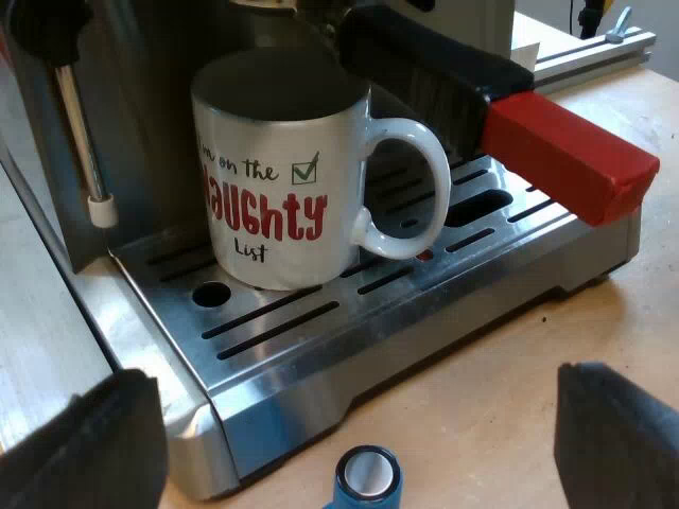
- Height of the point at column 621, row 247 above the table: 26 millimeters
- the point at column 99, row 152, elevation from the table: 110 millimeters
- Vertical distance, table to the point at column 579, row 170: 189 millimeters
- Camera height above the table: 276 millimeters
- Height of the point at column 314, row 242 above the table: 83 millimeters
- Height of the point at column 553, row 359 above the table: 0 millimeters
